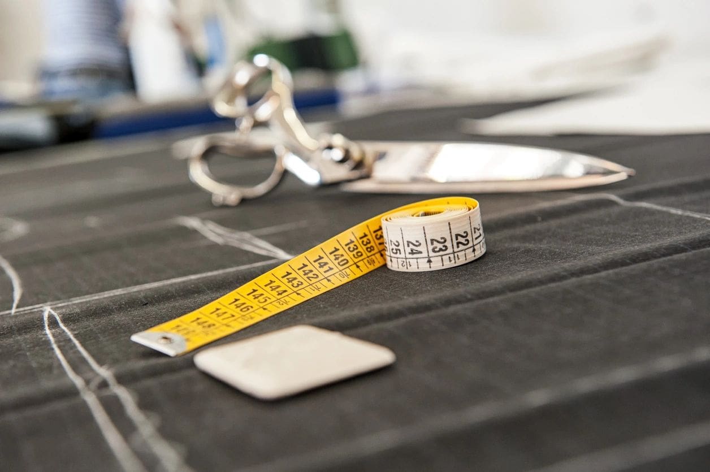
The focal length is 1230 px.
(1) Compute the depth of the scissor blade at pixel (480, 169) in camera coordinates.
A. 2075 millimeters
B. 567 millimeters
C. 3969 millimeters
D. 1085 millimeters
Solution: B
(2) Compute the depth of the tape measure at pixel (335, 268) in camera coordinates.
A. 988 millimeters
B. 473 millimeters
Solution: B
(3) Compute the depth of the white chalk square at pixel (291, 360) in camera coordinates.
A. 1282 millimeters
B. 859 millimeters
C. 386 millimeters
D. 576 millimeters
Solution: C
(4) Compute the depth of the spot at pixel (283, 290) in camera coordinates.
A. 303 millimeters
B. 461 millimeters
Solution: B
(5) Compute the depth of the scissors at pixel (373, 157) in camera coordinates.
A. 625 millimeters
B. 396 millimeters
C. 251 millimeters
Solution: A
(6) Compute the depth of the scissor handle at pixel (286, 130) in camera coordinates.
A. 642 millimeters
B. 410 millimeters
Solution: A
